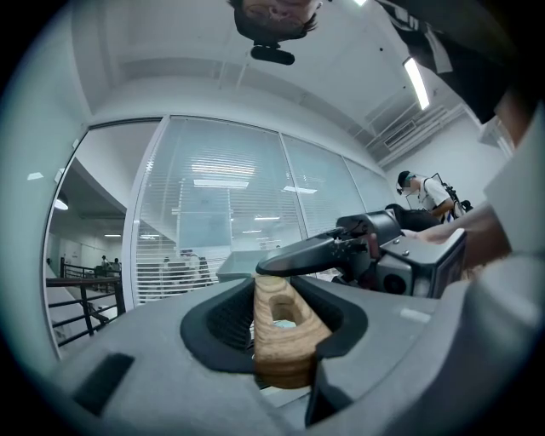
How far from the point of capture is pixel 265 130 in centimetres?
114.7

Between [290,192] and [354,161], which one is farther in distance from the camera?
[354,161]

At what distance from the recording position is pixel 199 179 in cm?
74.1

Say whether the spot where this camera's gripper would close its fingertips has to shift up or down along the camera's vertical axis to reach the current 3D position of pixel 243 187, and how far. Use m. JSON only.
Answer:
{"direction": "up", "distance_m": 0.249}

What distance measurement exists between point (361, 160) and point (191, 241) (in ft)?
9.32

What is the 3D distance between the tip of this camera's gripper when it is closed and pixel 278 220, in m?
0.76

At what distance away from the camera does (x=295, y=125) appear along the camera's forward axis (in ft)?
4.70

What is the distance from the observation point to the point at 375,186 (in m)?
1.99

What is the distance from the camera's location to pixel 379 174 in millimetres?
2391

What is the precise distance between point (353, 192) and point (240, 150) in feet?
4.55

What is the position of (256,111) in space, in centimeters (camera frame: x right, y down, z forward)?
(-18.0, -118.6, 120.8)

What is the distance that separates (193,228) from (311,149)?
55.61 inches

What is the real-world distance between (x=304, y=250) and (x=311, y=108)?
2.75 metres

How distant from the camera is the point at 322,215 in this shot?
1052 mm

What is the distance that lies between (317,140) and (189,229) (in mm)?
1755

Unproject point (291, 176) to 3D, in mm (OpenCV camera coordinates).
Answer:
(160, -338, 1059)

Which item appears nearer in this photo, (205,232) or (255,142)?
(205,232)

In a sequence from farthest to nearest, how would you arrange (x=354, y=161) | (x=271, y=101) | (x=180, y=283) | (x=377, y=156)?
(x=377, y=156)
(x=354, y=161)
(x=271, y=101)
(x=180, y=283)

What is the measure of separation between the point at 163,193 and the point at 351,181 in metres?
1.93

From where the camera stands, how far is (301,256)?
0.360 ft

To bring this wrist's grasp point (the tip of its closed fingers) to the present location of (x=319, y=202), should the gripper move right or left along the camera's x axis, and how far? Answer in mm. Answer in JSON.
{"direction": "right", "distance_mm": 406}

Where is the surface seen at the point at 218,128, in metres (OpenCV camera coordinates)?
(-0.463, -0.755, 0.927)

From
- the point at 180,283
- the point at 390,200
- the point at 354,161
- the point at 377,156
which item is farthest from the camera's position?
the point at 377,156

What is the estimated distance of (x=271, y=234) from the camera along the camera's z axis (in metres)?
0.82

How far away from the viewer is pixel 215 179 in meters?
0.79

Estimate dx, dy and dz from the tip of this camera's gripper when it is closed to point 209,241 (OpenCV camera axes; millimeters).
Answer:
(-358, 84, 551)

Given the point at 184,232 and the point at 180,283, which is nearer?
the point at 180,283
